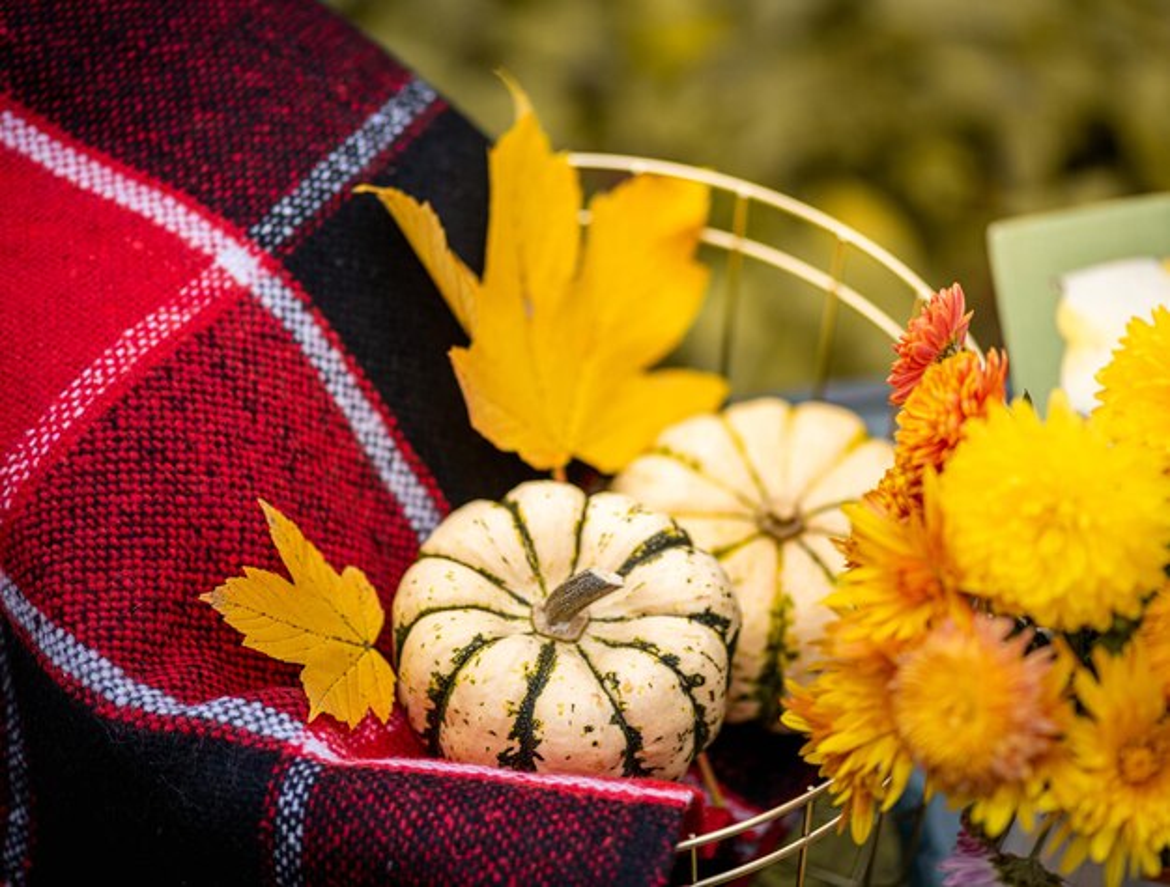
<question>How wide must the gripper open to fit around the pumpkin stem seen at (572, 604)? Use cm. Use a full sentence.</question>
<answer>From the image, the width of the pumpkin stem seen at (572, 604) is estimated at 1.3 cm.</answer>
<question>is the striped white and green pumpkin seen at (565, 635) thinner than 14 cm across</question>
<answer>yes</answer>
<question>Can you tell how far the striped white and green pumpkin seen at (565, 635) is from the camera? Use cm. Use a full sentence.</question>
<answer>The striped white and green pumpkin seen at (565, 635) appears at a camera distance of 58.1 cm.</answer>
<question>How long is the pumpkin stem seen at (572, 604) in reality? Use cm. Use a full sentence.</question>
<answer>End to end, the pumpkin stem seen at (572, 604) spans about 2.6 cm.</answer>
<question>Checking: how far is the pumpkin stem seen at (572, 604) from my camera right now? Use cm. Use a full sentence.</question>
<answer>From the viewpoint of this photo, the pumpkin stem seen at (572, 604) is 56.8 cm away.</answer>
